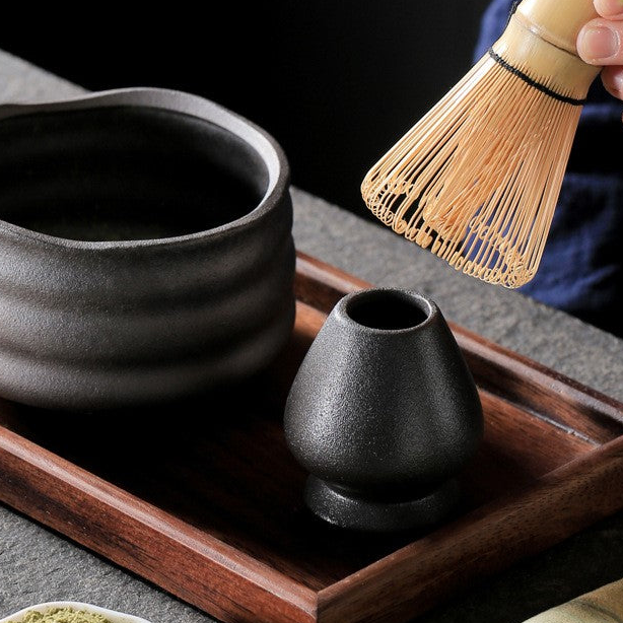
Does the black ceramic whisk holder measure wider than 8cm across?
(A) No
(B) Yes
(A) No
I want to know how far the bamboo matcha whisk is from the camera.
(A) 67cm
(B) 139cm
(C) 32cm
(A) 67cm
